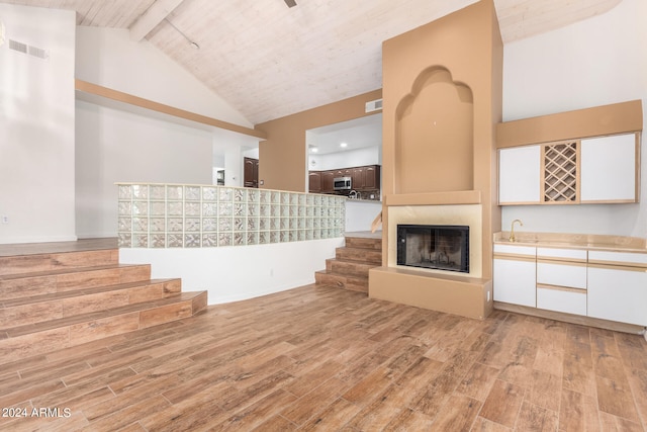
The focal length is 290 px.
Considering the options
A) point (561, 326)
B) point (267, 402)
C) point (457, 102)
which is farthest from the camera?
point (457, 102)

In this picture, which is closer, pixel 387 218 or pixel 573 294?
pixel 573 294

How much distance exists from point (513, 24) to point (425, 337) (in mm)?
4140

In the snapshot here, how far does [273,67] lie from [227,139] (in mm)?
2671

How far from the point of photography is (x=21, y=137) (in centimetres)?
436

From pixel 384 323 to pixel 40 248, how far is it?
14.4 ft

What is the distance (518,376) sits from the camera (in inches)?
84.3

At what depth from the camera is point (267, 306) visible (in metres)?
3.77

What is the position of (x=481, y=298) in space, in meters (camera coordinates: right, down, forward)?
(1.77, 0.93, 3.27)

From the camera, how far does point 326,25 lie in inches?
178

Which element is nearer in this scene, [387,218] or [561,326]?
[561,326]

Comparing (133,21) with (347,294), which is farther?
(133,21)

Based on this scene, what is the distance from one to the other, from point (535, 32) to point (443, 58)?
1.31 m

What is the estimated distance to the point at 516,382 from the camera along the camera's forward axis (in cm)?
206

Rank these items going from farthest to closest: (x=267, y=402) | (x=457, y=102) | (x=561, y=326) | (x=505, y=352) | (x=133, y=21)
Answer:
(x=133, y=21) > (x=457, y=102) > (x=561, y=326) > (x=505, y=352) > (x=267, y=402)

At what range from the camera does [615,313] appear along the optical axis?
2986 mm

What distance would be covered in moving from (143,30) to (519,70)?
6.42 m

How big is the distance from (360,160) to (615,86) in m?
7.07

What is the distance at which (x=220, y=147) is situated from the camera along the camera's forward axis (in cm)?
853

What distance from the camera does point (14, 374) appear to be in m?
2.13

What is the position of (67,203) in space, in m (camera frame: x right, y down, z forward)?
(-4.15, -0.20, 4.73)

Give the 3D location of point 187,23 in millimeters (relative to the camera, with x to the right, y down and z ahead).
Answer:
(-2452, -3464, 5270)

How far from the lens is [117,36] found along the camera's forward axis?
5637 mm
